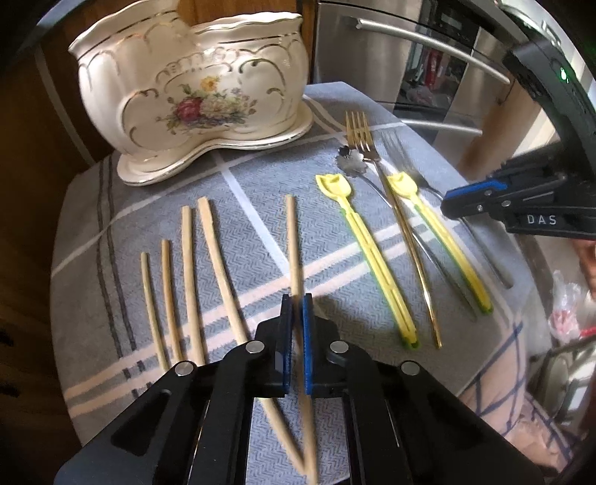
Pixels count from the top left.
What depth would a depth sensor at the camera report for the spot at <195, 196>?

16.4 centimetres.

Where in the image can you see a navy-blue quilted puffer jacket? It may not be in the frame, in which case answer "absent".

absent

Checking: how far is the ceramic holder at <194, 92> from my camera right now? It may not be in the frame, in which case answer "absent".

11.2 centimetres.

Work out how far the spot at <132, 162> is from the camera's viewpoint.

14.4 centimetres.

